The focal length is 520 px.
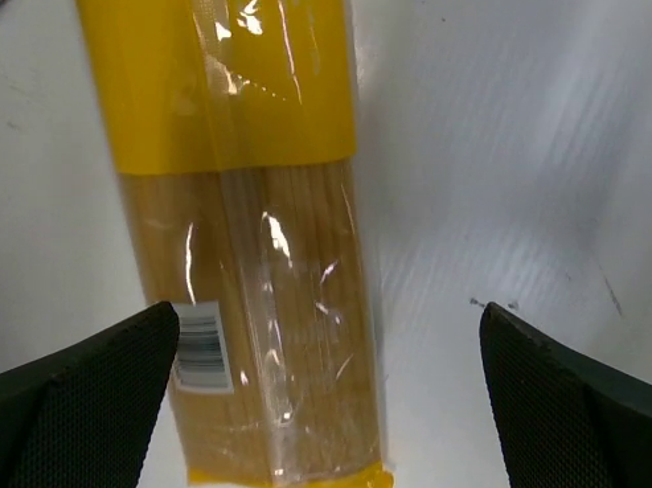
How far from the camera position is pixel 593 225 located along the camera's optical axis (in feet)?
0.599

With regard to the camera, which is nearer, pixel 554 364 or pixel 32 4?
pixel 554 364

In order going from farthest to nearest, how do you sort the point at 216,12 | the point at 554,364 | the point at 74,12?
the point at 74,12 > the point at 216,12 > the point at 554,364

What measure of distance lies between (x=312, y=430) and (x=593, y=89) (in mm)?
157

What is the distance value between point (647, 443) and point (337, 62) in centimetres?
13.1

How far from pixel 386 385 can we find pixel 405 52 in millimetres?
132

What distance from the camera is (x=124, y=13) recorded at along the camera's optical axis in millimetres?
152

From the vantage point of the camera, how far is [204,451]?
0.688 feet

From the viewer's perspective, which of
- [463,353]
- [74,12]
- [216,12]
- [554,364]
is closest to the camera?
[554,364]

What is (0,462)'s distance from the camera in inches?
3.05

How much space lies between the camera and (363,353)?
0.197 meters

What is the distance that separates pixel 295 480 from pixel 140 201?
0.404 feet

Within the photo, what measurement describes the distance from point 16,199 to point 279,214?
0.360 feet

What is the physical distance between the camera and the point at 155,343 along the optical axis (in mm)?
137

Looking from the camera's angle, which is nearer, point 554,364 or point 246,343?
point 554,364

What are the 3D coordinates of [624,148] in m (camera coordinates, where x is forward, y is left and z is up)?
(0.172, -0.101, 0.032)

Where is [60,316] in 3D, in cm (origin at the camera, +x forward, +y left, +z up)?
(22.3, 11.3, -3.1)

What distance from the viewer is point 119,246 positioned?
0.207 metres

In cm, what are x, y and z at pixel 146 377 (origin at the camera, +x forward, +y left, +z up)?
(13.1, 4.5, -3.3)

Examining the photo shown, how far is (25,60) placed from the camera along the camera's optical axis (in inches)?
7.25

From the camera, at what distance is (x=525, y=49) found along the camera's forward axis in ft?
0.539

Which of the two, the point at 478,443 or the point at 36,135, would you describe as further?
the point at 478,443

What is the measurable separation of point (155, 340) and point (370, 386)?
0.315 ft
